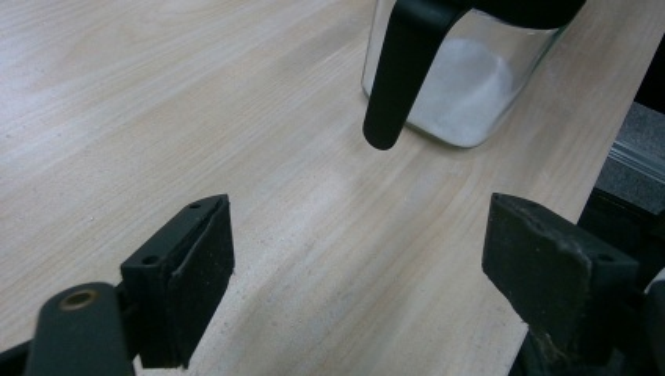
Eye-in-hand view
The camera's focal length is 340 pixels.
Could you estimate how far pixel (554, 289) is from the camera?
7.1 centimetres
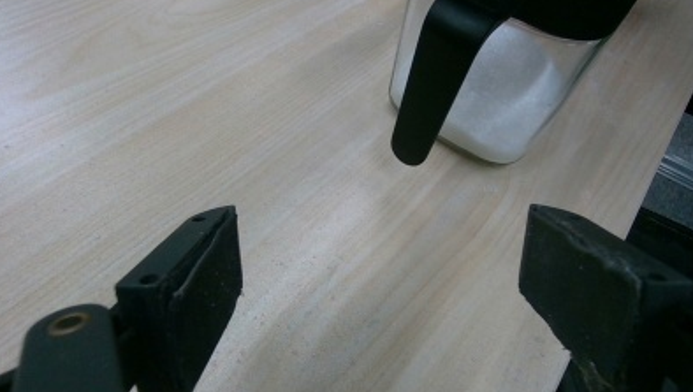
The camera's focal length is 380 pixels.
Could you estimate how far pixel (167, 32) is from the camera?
20.8 centimetres
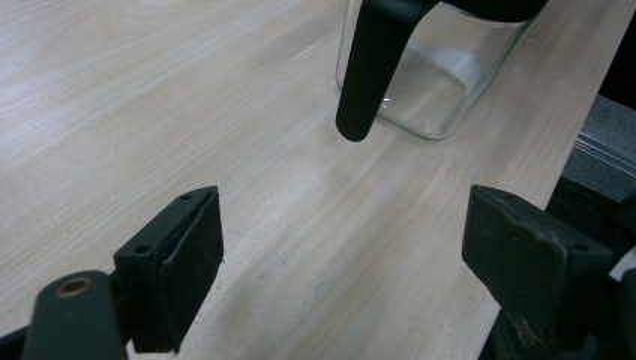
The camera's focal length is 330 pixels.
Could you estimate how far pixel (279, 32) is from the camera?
20.3 centimetres
